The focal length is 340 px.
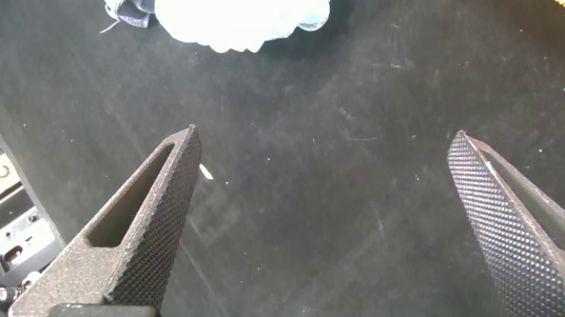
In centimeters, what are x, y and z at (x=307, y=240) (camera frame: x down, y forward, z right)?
(6.5, 27.0, 2.0)

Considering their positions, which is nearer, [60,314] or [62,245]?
[60,314]

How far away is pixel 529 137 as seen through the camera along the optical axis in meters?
0.210

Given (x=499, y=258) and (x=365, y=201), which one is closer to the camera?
(x=499, y=258)

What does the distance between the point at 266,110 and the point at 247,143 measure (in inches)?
1.30

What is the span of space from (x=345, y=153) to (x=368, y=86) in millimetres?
53

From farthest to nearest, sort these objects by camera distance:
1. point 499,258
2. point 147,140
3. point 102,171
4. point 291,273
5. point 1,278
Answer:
point 1,278
point 102,171
point 147,140
point 291,273
point 499,258

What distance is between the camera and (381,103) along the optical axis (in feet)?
0.818

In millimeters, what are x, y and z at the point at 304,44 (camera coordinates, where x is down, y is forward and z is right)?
(-92, 275, 18)

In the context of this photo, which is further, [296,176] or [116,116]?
[116,116]

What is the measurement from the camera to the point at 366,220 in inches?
9.89

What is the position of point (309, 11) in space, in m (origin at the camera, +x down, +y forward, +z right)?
(-0.103, 0.238, 0.019)

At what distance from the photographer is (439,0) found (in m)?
0.234

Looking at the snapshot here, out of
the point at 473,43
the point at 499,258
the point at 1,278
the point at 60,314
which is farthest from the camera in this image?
the point at 1,278

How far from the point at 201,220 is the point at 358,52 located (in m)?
0.197

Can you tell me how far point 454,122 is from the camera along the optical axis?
0.228m

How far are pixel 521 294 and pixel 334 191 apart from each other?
0.182 metres

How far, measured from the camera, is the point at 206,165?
311 mm

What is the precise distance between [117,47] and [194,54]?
9.9 centimetres

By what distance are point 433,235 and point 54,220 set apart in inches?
15.55

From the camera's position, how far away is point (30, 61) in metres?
0.413

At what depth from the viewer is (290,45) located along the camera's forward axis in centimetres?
28.0

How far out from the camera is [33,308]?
0.071 m
